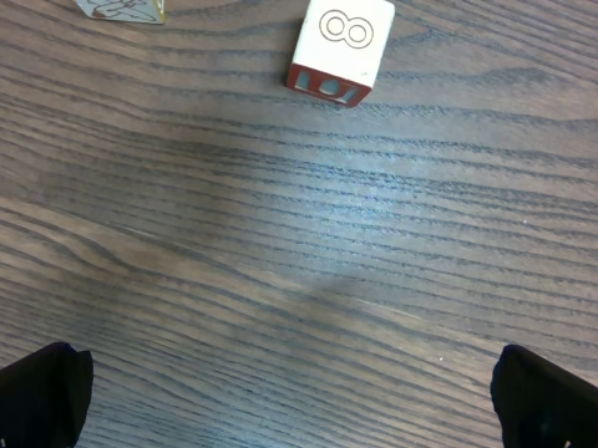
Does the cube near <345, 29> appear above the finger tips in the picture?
Yes.
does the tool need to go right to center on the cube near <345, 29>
yes
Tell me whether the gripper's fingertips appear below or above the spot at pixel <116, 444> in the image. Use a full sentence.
In the image, the gripper's fingertips are above the spot at pixel <116, 444>.
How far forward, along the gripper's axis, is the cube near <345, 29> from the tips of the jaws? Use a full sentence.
Along where the gripper points, the separation between its tips and the cube near <345, 29> is 8.7 centimetres.
